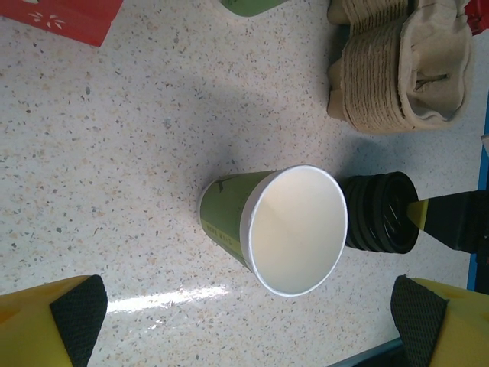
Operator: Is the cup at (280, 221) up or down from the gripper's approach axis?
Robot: Move the gripper down.
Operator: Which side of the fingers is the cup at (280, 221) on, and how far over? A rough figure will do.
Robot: It's 3 centimetres to the right.
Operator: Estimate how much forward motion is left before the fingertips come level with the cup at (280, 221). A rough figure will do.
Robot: Close to 15 centimetres.
